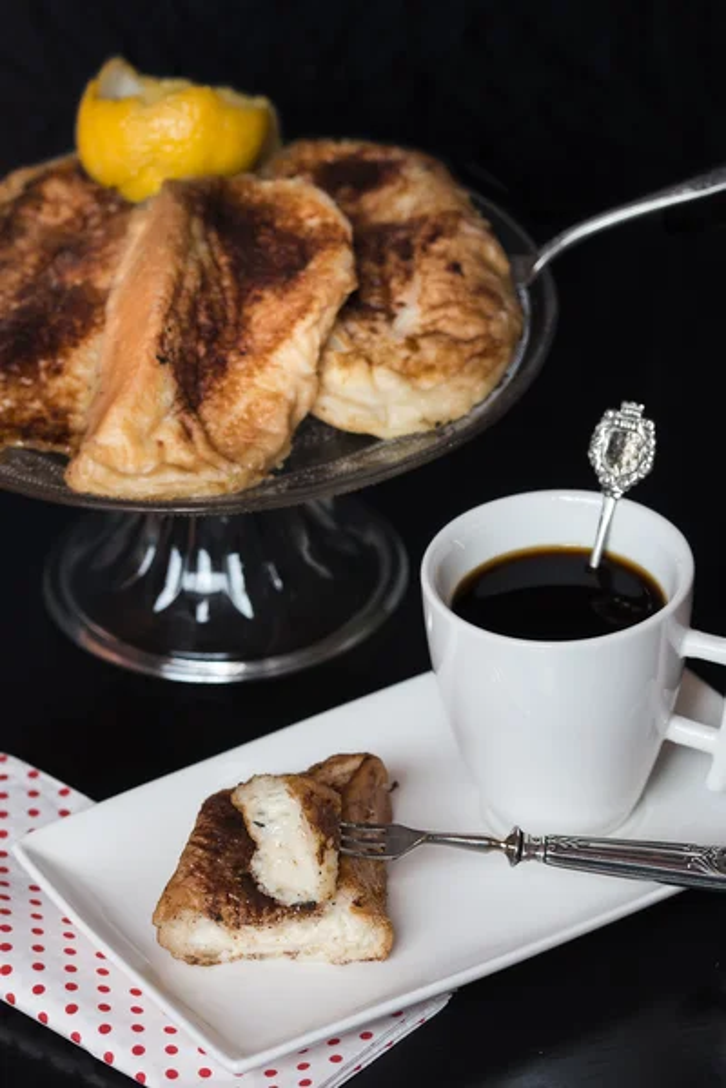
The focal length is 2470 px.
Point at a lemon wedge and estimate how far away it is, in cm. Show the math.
Location: (167, 129)
Opposite edges: (77, 127), (278, 135)
Span in pixels = √((278 - 77)² + (135 - 127)²) = 201 px
Physical span ≈ 6.4 cm
Distance = focal length · physical span / span in pixels = 2470 · 6.4 / 201 = 78.6 cm
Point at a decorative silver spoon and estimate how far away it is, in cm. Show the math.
Location: (619, 461)
Opposite edges: (594, 568), (632, 401)
Span in pixels = √((632 - 594)² + (568 - 401)²) = 171 px
Physical span ≈ 4.7 cm
Distance = focal length · physical span / span in pixels = 2470 · 4.7 / 171 = 67.9 cm
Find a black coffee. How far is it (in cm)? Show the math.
Location: (556, 595)
Opposite edges: (454, 595), (663, 593)
Span in pixels = √((663 - 454)² + (595 - 593)²) = 209 px
Physical span ≈ 5.4 cm
Distance = focal length · physical span / span in pixels = 2470 · 5.4 / 209 = 63.8 cm
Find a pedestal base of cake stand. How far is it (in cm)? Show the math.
Location: (225, 586)
Opposite edges: (48, 597), (407, 575)
Span in pixels = √((407 - 48)² + (597 - 575)²) = 360 px
Physical span ≈ 11.7 cm
Distance = focal length · physical span / span in pixels = 2470 · 11.7 / 360 = 80.3 cm
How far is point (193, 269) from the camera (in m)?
0.73
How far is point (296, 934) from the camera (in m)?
0.61
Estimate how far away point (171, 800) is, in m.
0.66
